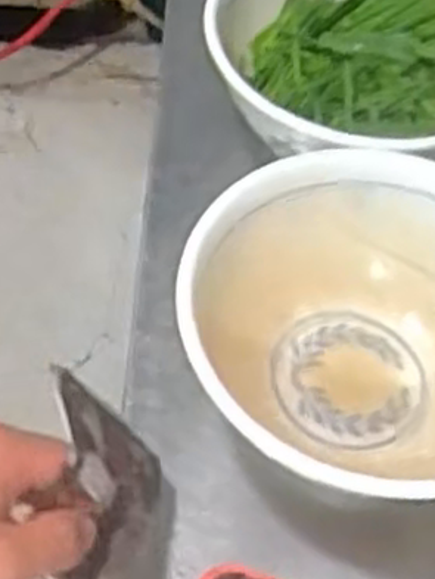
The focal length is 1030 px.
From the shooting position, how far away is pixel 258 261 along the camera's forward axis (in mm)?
611

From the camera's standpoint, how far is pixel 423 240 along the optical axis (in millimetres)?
604

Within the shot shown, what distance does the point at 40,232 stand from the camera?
5.709 feet

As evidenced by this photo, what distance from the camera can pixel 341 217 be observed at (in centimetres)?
60.8

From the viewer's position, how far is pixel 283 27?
0.718 meters

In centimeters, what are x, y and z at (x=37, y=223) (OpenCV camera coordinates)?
(-30.9, -11.5, 175.1)

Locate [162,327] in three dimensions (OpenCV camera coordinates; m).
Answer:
(-0.035, 0.024, 0.652)

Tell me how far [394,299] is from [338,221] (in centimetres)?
5.7

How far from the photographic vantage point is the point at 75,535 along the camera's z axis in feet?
1.442

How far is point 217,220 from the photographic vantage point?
0.563m

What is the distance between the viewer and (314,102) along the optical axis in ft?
2.298

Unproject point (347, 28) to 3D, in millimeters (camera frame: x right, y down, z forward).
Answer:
(94, -189, 732)

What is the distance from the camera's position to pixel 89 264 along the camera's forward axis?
1.704 metres
